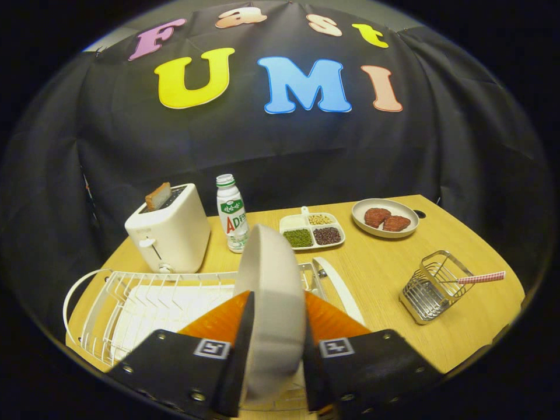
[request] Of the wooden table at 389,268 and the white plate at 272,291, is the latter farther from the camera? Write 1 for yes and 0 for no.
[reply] 0
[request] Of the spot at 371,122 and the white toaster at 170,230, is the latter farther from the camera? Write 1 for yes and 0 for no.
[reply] 0
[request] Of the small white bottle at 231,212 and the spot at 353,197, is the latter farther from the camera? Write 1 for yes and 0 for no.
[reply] 1
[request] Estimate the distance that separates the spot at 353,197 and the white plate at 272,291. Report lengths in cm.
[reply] 77.4
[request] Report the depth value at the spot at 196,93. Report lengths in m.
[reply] 0.523
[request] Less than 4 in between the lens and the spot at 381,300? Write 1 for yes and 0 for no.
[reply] 0
